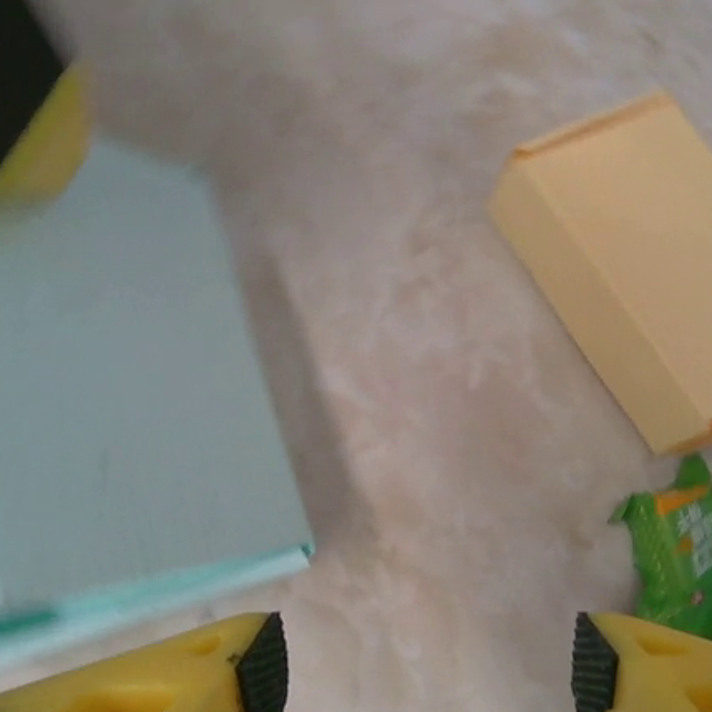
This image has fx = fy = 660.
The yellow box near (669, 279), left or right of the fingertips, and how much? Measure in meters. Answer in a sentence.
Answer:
The lateral shift required before the jaws line up with the yellow box near (669, 279) is 0.106 meters right.
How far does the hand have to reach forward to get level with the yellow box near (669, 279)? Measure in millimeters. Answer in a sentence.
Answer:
Depth-wise, along the approach, the yellow box near (669, 279) lies in front of the fingers by 211 millimeters.
